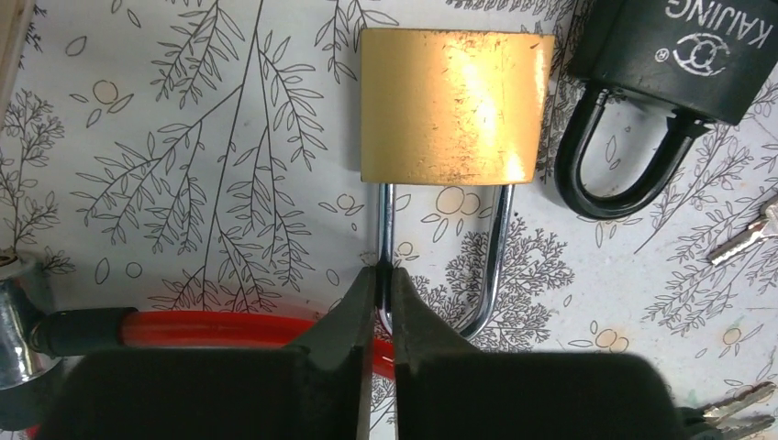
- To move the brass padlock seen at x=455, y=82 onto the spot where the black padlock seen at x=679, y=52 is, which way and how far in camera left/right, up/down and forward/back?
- right 6.0 centimeters; up 0.6 centimeters; back 0.7 centimeters
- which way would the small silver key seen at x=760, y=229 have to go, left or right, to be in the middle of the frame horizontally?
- left
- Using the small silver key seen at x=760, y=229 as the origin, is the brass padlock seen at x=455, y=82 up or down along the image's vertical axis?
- up
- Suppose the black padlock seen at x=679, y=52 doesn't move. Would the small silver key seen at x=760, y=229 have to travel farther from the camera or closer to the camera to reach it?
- closer
